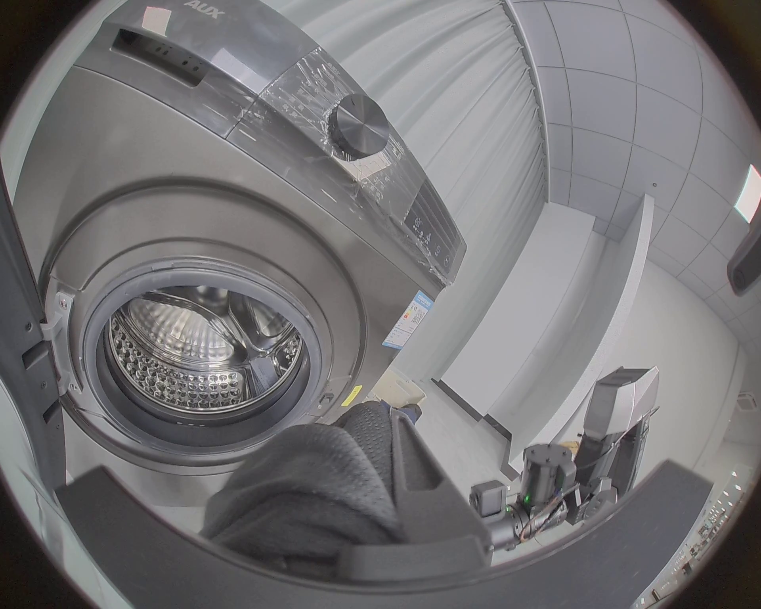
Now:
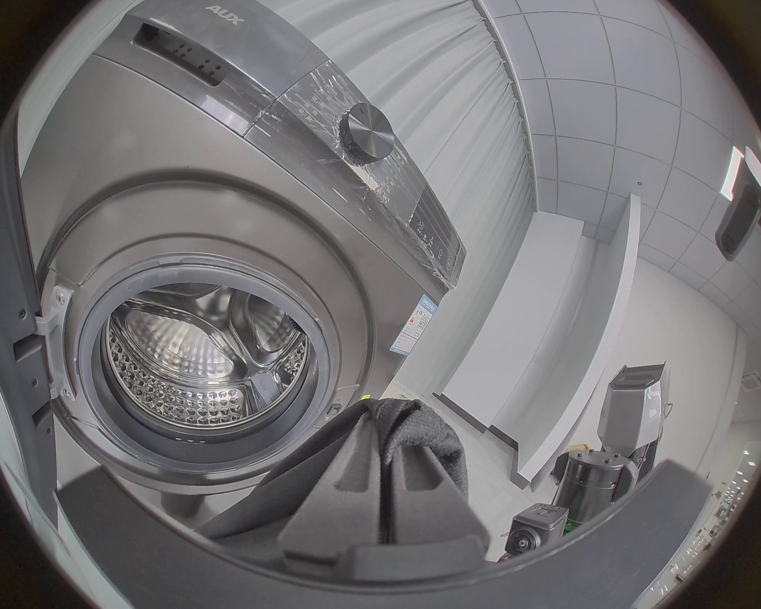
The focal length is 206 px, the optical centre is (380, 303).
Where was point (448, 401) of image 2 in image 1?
[445, 387]
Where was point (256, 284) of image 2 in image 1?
[247, 285]
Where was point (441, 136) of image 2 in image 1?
[451, 121]
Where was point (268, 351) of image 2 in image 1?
[267, 336]
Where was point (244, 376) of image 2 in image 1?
[244, 360]
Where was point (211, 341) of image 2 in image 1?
[211, 326]
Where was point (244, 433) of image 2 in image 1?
[243, 417]
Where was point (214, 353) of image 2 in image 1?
[215, 338]
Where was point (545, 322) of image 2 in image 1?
[547, 316]
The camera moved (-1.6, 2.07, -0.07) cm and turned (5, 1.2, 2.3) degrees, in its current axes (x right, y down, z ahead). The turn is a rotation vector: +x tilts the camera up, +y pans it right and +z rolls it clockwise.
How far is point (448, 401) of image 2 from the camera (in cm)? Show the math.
In image 1: (445, 387)
Lens distortion: too large to triangulate
Estimated depth: about 222.9 cm
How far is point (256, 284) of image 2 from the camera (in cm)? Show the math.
In image 1: (247, 285)
Lens distortion: too large to triangulate
Estimated depth: about 17.4 cm
